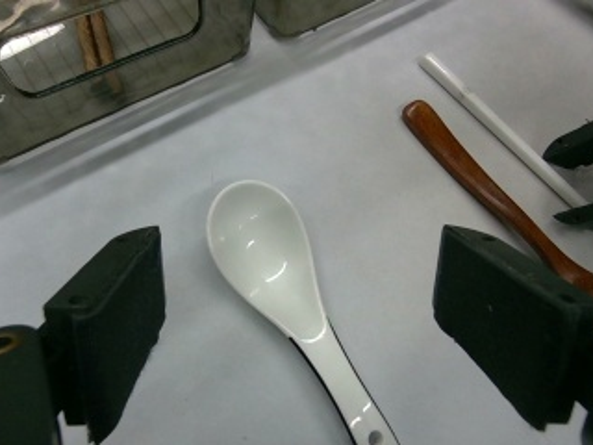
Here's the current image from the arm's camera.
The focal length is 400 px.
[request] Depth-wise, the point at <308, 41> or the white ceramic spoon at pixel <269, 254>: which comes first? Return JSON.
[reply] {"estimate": "white ceramic spoon at pixel <269, 254>"}
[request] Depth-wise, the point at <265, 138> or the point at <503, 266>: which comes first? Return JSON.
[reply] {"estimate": "point at <503, 266>"}
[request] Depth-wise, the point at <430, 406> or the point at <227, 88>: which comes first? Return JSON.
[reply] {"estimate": "point at <430, 406>"}
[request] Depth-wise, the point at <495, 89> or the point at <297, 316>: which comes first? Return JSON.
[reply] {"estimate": "point at <297, 316>"}
